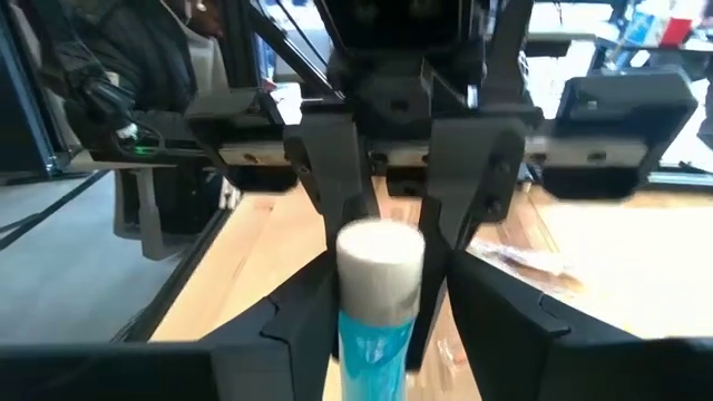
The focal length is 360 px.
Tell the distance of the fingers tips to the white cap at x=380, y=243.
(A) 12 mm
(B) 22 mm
B
